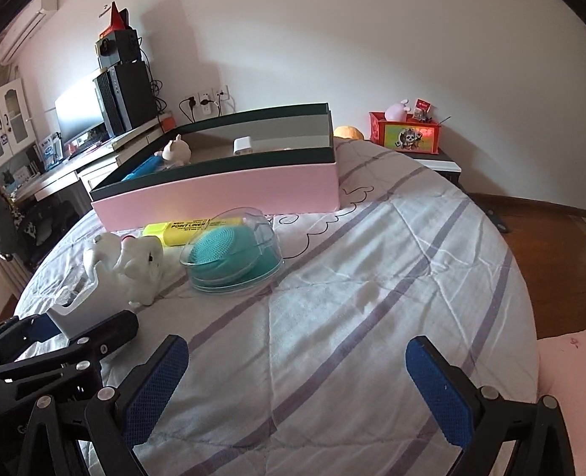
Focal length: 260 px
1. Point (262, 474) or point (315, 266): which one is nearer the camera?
point (262, 474)
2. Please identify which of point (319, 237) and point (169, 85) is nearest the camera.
point (319, 237)
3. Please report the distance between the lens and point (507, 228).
1192 mm
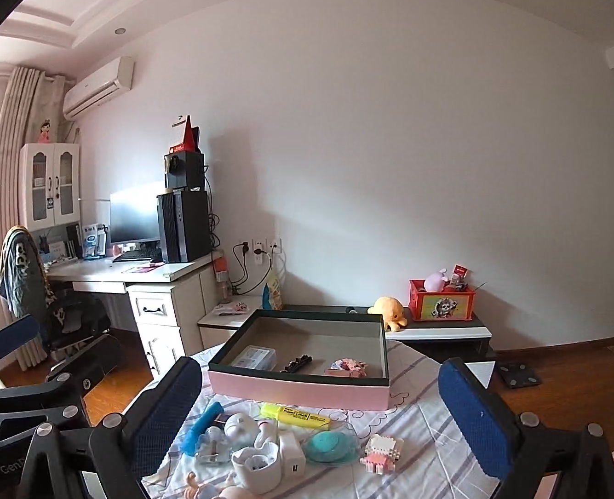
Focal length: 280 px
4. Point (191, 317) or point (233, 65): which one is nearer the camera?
point (191, 317)
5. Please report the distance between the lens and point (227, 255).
1616 mm
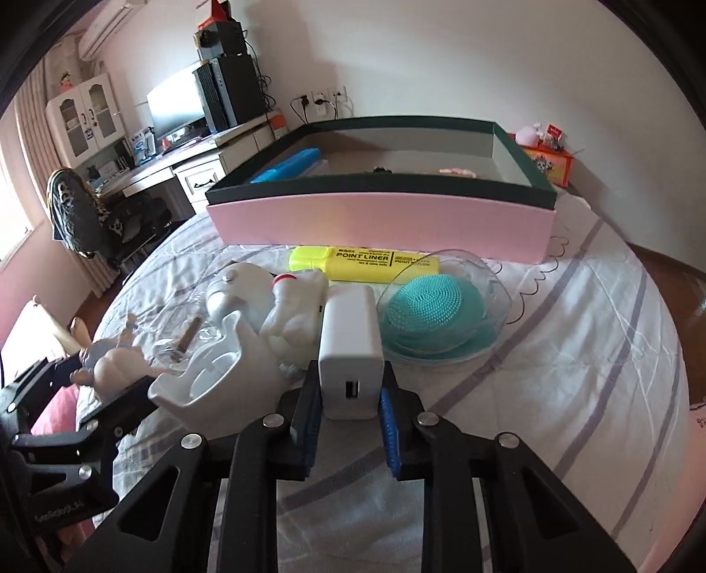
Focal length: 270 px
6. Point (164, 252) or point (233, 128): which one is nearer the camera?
point (164, 252)
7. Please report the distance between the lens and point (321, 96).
1031 mm
